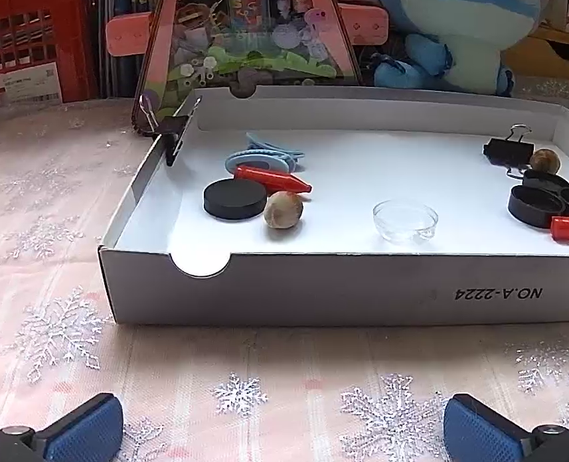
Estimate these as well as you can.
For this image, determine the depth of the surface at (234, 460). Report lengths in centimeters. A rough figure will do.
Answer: I'd estimate 14 cm.
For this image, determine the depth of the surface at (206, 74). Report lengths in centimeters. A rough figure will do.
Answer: I'd estimate 36 cm.
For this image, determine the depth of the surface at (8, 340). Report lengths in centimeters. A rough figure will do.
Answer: I'd estimate 17 cm.
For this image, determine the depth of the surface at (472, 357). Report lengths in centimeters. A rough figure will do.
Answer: I'd estimate 17 cm.
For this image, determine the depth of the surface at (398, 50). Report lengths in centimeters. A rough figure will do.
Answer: I'd estimate 39 cm.
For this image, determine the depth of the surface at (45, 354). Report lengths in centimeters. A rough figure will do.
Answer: I'd estimate 17 cm.
